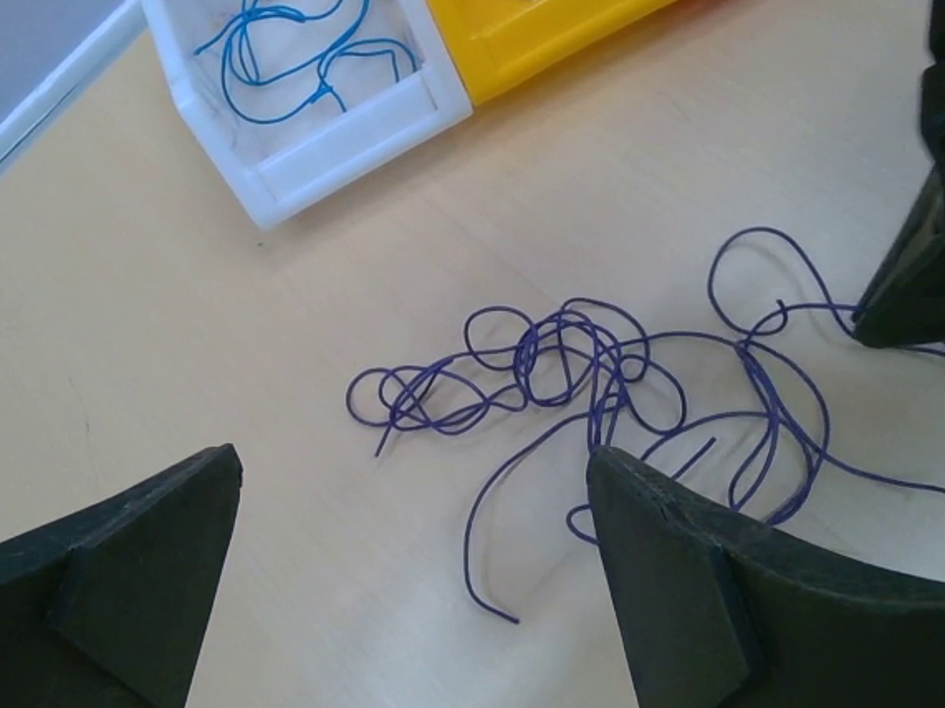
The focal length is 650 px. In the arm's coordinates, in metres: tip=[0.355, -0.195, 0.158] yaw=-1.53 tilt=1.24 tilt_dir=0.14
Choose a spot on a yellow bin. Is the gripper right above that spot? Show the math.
Yellow bin: at (503, 38)
Where the gripper would land: (516, 528)
Gap right in the image ≈ 0.015 m
Gap up in the image ≈ 0.214 m
Image right, in the arm's axes = (cos(yaw), sin(yaw)) = (cos(-1.53), sin(-1.53)) = (0.041, -0.999)
Image up, in the arm's axes = (-sin(yaw), cos(yaw)) = (0.999, 0.041)
Move = gap right × image right + gap up × image up = 0.015 × (0.041, -0.999) + 0.214 × (0.999, 0.041) = (0.214, -0.006) m
Target = tip + move = (0.355, -0.195) + (0.214, -0.006) = (0.569, -0.201) m
Length of the move = √(0.214² + (-0.006)²) = 0.214 m
Lined up (within 0.02 m)? 0.214 ≥ 0.02, so no
